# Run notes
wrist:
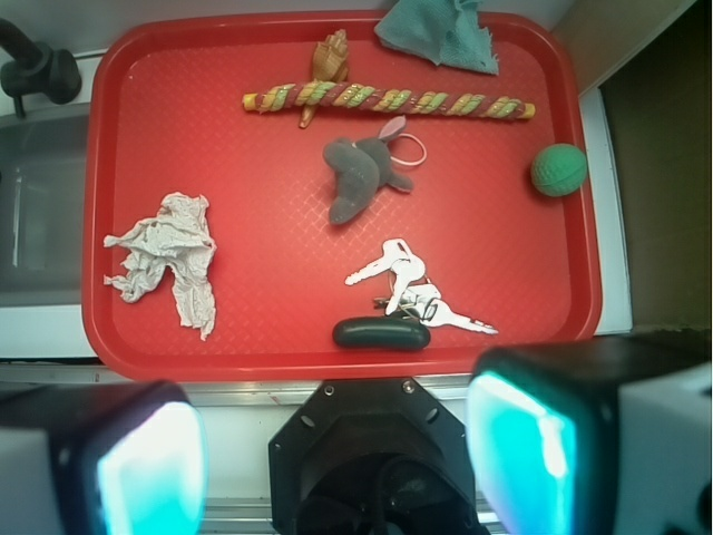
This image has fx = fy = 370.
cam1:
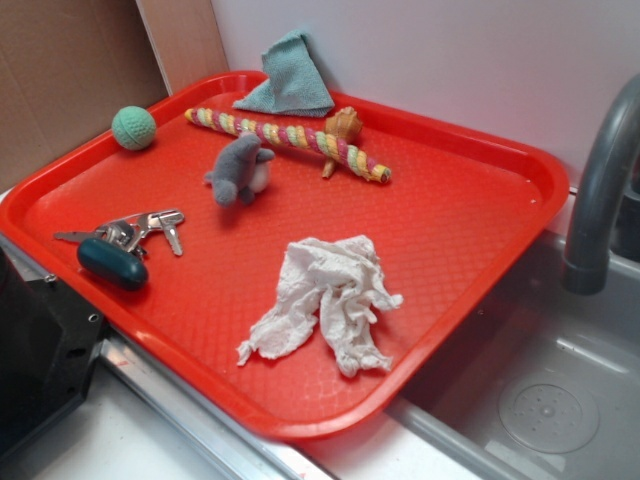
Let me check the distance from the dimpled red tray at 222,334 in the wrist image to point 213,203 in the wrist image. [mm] 110 mm
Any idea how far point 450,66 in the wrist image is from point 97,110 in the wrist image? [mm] My estimate is 311 mm.
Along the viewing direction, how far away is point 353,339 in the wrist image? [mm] I'd estimate 279 mm.
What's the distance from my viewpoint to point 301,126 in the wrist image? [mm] About 311 mm.
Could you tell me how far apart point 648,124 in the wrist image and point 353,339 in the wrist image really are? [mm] Roughly 303 mm.
